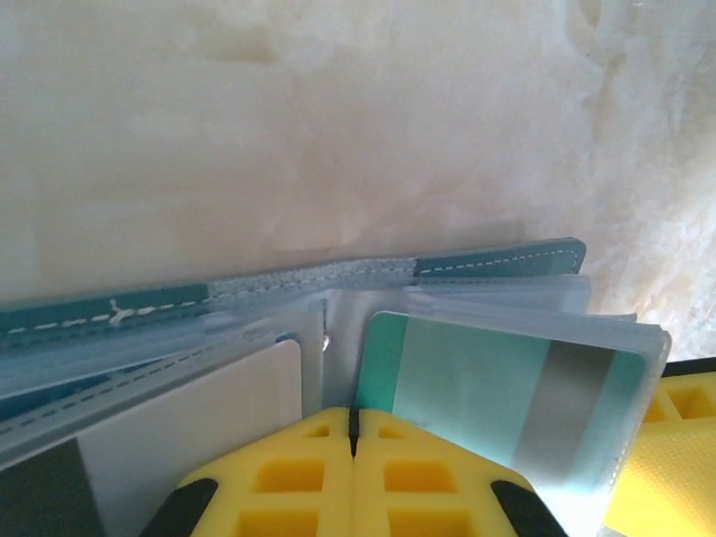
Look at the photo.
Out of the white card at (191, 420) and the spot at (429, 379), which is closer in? white card at (191, 420)
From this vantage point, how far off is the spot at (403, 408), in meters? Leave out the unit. 0.092
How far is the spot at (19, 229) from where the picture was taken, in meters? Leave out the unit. 0.056
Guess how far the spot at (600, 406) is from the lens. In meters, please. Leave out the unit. 0.083
